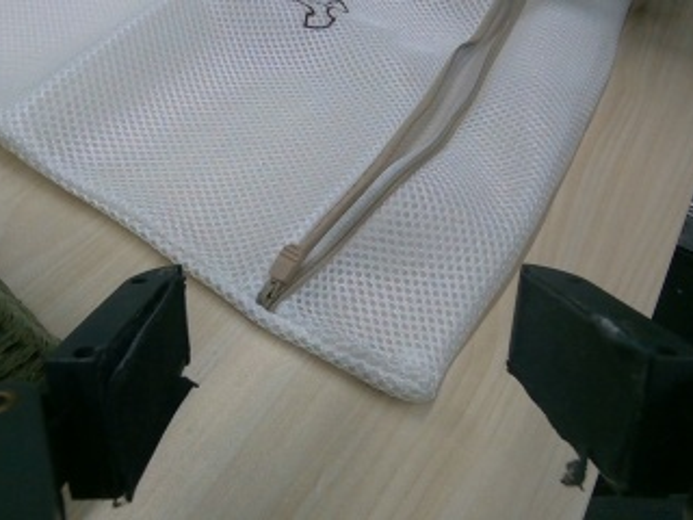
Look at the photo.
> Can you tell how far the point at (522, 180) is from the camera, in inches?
Approx. 10.0 in.
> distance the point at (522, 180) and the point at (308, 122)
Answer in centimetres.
Approx. 11.8 cm.
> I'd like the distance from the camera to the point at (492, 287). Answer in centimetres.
Approx. 21.6 cm.
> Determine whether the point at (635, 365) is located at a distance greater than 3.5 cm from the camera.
Yep.
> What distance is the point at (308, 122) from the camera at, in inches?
Approx. 10.0 in.
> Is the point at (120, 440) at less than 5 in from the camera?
Yep.
